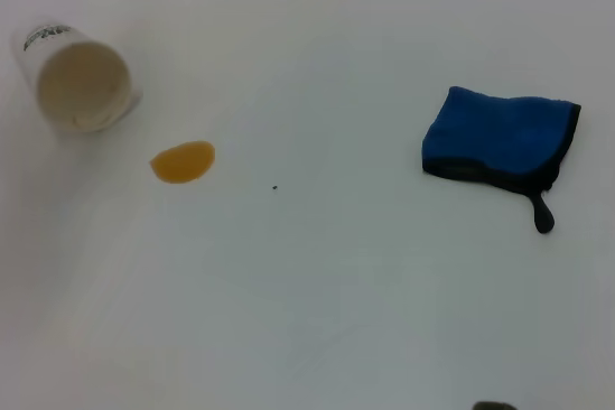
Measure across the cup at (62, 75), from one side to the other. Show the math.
Real size ≈ 7.9 cm
Edge pixels: (32, 91), (114, 50)
Size in the image = sqrt((114 - 32)^2 + (91 - 50)^2) = 92 px
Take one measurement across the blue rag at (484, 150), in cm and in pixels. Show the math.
Real size ≈ 11.7 cm
Edge pixels: (425, 137), (558, 167)
Size in the image = sqrt((558 - 425)^2 + (167 - 137)^2) = 136 px
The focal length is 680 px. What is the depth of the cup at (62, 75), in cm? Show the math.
Distance = focal length * real size / size in the image = 680 * 7.9 / 92 = 58.4 cm
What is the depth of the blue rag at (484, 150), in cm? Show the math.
Distance = focal length * real size / size in the image = 680 * 11.7 / 136 = 58.5 cm
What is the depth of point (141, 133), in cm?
65.1
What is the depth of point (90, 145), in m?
0.65
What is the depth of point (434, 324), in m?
0.52
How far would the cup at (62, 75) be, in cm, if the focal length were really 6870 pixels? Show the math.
Distance = focal length * real size / size in the image = 6870 * 7.9 / 92 = 589.9 cm
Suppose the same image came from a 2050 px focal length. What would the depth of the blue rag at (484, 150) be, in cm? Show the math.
Distance = focal length * real size / size in the image = 2050 * 11.7 / 136 = 176.4 cm
